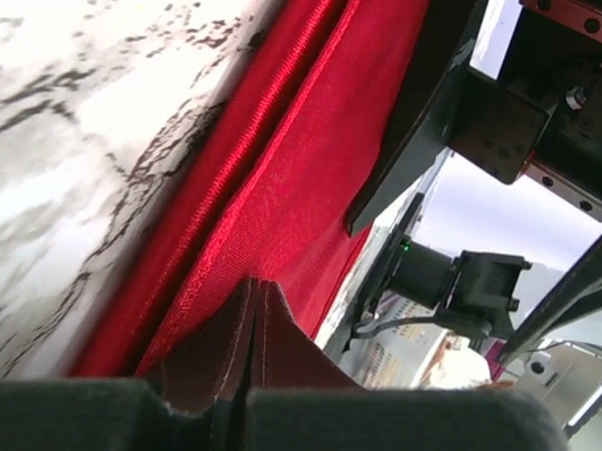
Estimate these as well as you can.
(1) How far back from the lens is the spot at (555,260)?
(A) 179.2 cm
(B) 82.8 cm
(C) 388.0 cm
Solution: (B) 82.8 cm
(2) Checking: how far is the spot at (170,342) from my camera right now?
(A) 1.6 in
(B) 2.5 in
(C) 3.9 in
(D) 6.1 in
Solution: (C) 3.9 in
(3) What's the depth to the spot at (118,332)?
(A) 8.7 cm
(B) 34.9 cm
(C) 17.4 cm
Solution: (A) 8.7 cm
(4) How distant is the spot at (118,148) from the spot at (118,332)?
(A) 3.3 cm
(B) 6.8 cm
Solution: (A) 3.3 cm
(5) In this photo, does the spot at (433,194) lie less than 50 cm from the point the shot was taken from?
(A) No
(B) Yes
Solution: (A) No
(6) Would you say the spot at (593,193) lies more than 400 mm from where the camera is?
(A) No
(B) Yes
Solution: (A) No
